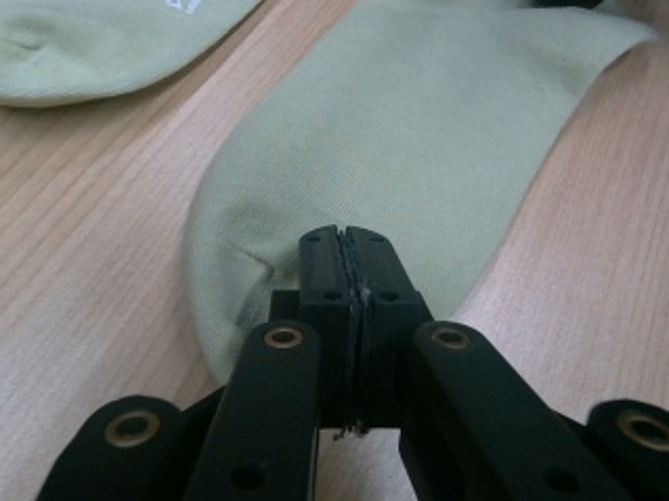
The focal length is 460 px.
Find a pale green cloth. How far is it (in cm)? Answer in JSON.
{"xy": [395, 141], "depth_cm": 13.1}
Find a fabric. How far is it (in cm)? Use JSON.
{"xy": [34, 53], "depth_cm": 13.4}
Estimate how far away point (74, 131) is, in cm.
12.6
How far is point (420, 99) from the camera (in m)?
0.138
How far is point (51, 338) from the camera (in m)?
0.103
